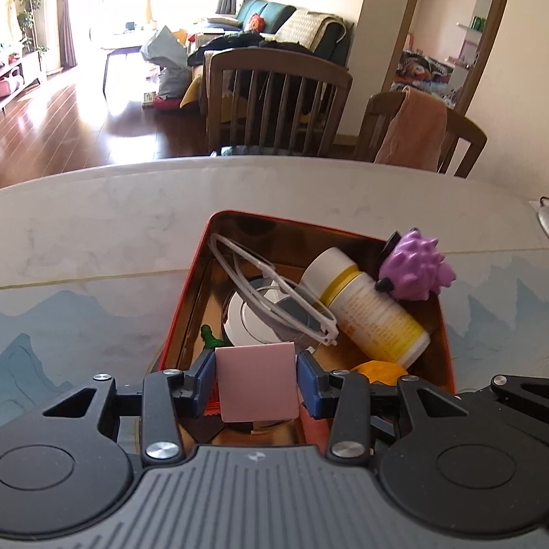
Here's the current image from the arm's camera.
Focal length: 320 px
[request] If the pink card at pixel (256, 387) drifted to the left in the image, would it gain clearance from the purple toy?
[reply] yes
[request] If someone meant to list the purple toy and the pink card at pixel (256, 387) from left to right but mistakenly went right to left, which would they name first, the purple toy or the pink card at pixel (256, 387)?
[reply] the purple toy
[request] If only the right half of the picture were blacked out, would the red tin at pixel (444, 352) be mostly blacked out too?
[reply] yes
[request] Which half of a mirrored copy of this photo contains the bottle at pixel (368, 302), left or right?
[reply] left
[request] Sorting the purple toy and the pink card at pixel (256, 387) by pixel row counted from the top, largest first, which ends up first in the list: the purple toy or the pink card at pixel (256, 387)?
[reply] the pink card
